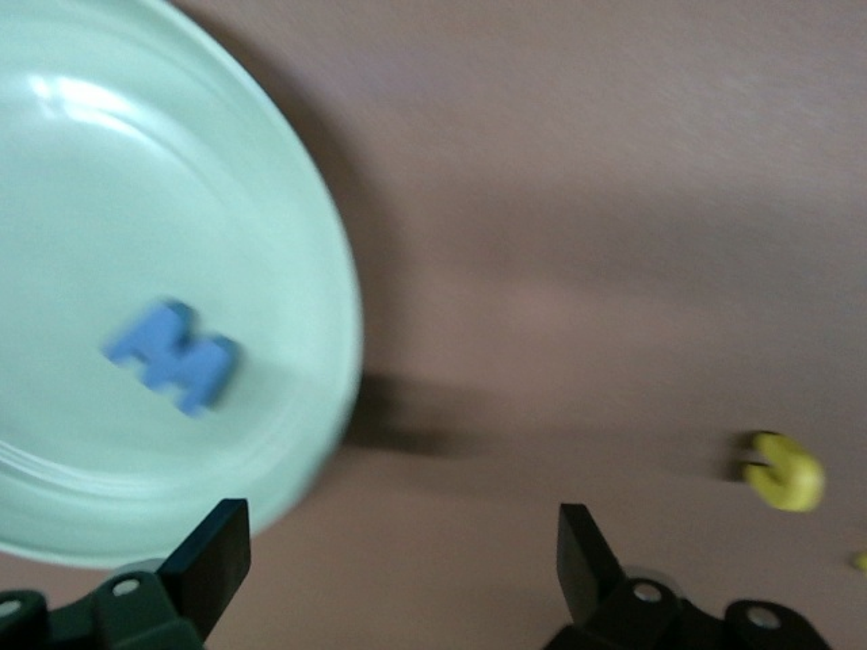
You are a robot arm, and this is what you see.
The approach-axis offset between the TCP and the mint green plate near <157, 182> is 15 mm.
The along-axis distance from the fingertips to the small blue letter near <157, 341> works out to 20 mm.
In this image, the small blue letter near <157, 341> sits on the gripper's left.
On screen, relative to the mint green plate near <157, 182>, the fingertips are lower.
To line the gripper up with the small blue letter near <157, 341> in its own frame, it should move 86 mm left and 57 mm up.
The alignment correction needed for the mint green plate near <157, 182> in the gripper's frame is 81 mm left and 110 mm up.
